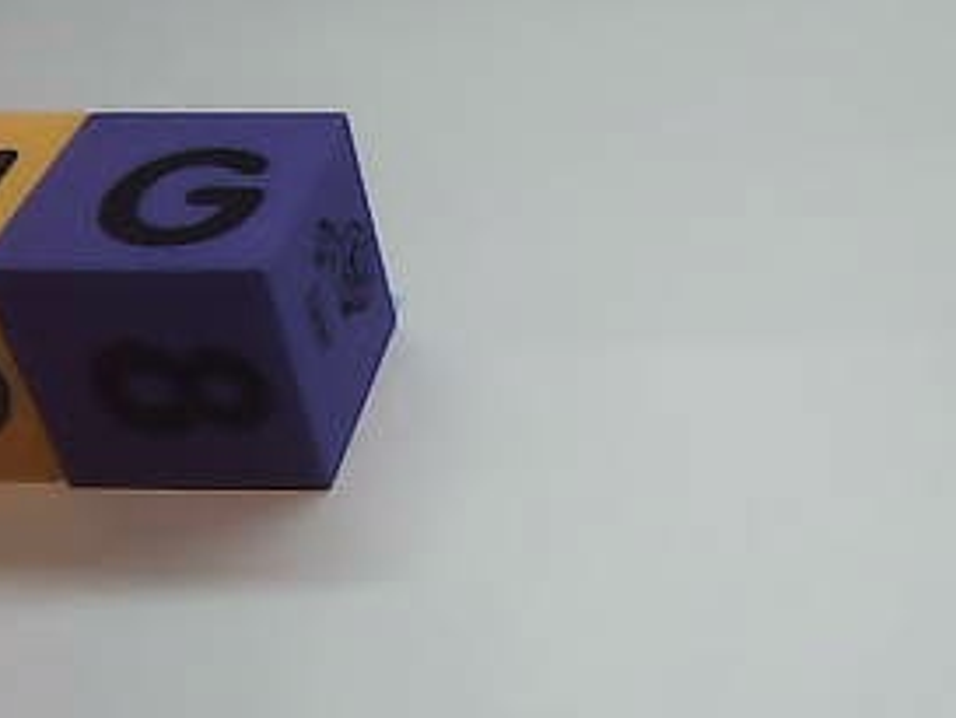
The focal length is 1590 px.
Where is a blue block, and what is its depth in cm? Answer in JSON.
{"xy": [187, 281], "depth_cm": 26.6}
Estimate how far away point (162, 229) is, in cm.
27.5
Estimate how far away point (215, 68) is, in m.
0.43
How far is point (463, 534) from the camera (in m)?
0.28
